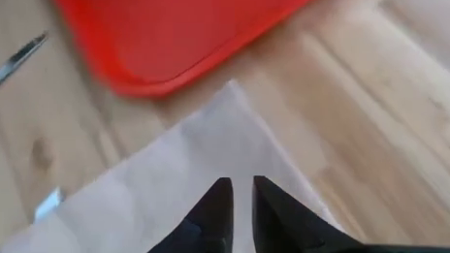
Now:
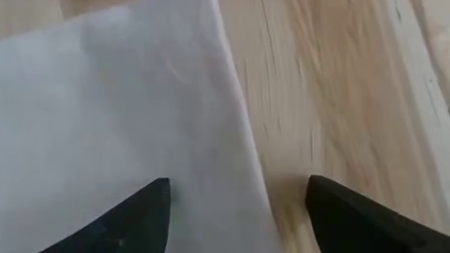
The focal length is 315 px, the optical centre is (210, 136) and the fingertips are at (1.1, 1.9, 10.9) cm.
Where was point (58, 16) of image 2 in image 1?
[163, 128]
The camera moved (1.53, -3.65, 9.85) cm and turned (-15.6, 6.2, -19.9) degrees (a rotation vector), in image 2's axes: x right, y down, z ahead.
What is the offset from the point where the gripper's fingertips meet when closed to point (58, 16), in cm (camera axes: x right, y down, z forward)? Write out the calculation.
Same point in image 1: (163, 128)
Lens distortion: small
With the camera's turn undone = (163, 128) rotated by (15.6, -6.2, 19.9) degrees = (146, 17)
Shift in x = 146 - 58 = 88 px
Pixels from centre = 146 - 210 = -64 px
Depth = (focal length × move right - pixels from centre × move ahead) / shift = (315 × 1.53 - (-64) × 9.85) / 88 = (481.95 - (-630.4)) / 88 = 1112.35 / 88 = 12.6 cm
Right of the camera = (x - centre x) × depth / focal length = (58 - 210) × 12.6 / 315 = -6.1 cm
Down from the camera = (y - centre y) × depth / focal length = (16 - 136) × 12.6 / 315 = -4.8 cm
From the fingertips = (right, down, depth) - fingertips = (-6.1, -4.8, 12.6) - (1.1, 1.9, 10.9) = (-7.2, -6.7, 1.7) cm
Would closing now pinch that exact spot? no
